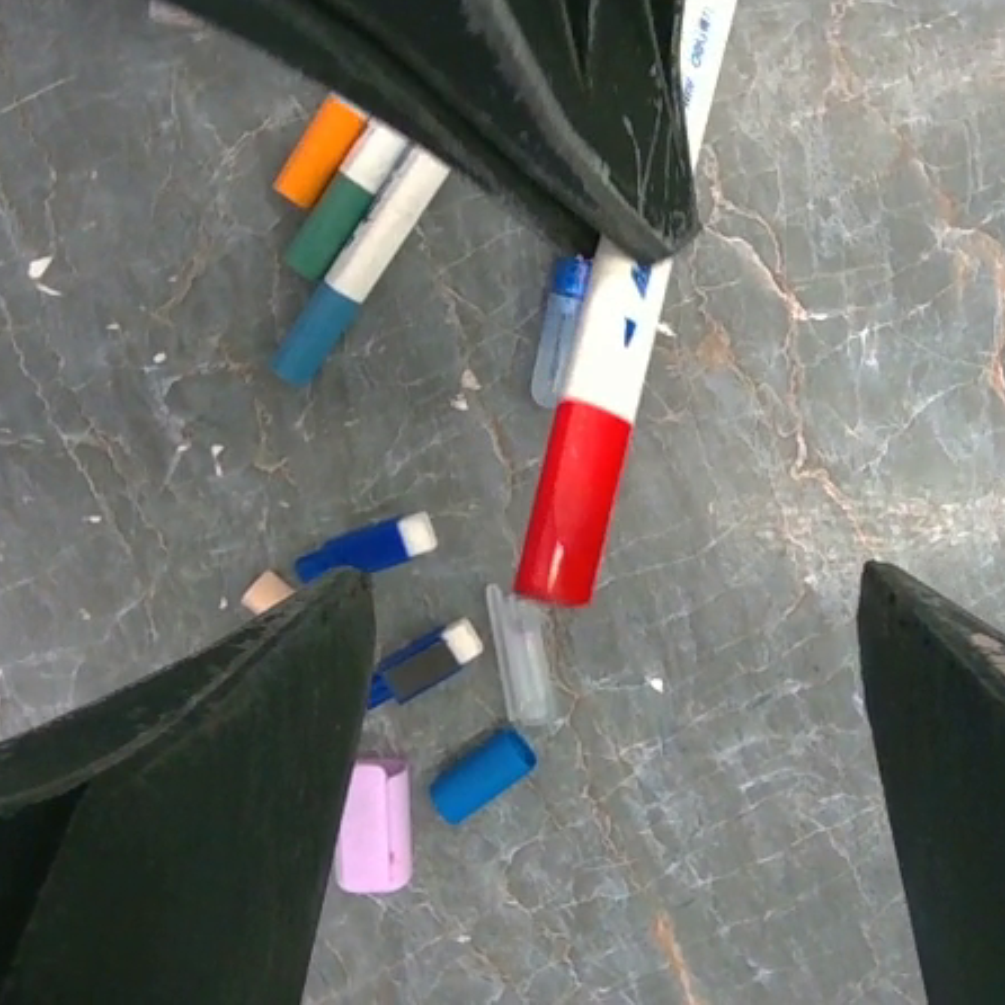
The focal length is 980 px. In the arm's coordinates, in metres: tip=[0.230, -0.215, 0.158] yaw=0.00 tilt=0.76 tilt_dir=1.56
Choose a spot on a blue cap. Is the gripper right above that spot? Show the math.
Blue cap: at (501, 762)
Going straight down, the gripper lands at: (613, 588)
Error right in the image ≈ -0.036 m
Error up in the image ≈ -0.088 m
Image right, in the arm's axes = (cos(yaw), sin(yaw)) = (cos(0.00), sin(0.00)) = (1.000, 0.000)
Image up, in the arm's axes = (-sin(yaw), cos(yaw)) = (0.000, 1.000)
Move = error right × image right + error up × image up = -0.036 × (1.000, 0.000) + (-0.088) × (0.000, 1.000) = (-0.036, -0.088) m
Goal = tip + move = (0.230, -0.215) + (-0.036, -0.088) = (0.194, -0.303) m
Distance to move = √((-0.036)² + (-0.088)²) = 0.095 m
Lined up (within 0.02 m)? 0.095 ≥ 0.02, so no
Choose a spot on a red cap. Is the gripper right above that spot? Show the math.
Red cap: at (580, 474)
Going straight down, the gripper lands at: (613, 588)
Error right in the image ≈ -0.005 m
Error up in the image ≈ 0.018 m
Image right, in the arm's axes = (cos(yaw), sin(yaw)) = (cos(0.00), sin(0.00)) = (1.000, 0.000)
Image up, in the arm's axes = (-sin(yaw), cos(yaw)) = (0.000, 1.000)
Move = error right × image right + error up × image up = -0.005 × (1.000, 0.000) + 0.018 × (0.000, 1.000) = (-0.005, 0.018) m
Goal = tip + move = (0.230, -0.215) + (-0.005, 0.018) = (0.225, -0.197) m
Distance to move = √((-0.005)² + 0.018²) = 0.019 m
Lined up (within 0.02 m)? 0.019 < 0.02, so yes
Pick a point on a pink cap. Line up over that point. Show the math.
Pink cap: at (375, 823)
Going straight down, the gripper lands at: (613, 588)
Error right in the image ≈ -0.074 m
Error up in the image ≈ -0.104 m
Image right, in the arm's axes = (cos(yaw), sin(yaw)) = (cos(0.00), sin(0.00)) = (1.000, 0.000)
Image up, in the arm's axes = (-sin(yaw), cos(yaw)) = (0.000, 1.000)
Move = error right × image right + error up × image up = -0.074 × (1.000, 0.000) + (-0.104) × (0.000, 1.000) = (-0.074, -0.104) m
Goal = tip + move = (0.230, -0.215) + (-0.074, -0.104) = (0.156, -0.319) m
Distance to move = √((-0.074)² + (-0.104)²) = 0.128 m
Lined up before moving (within 0.02 m)? 0.128 ≥ 0.02, so no
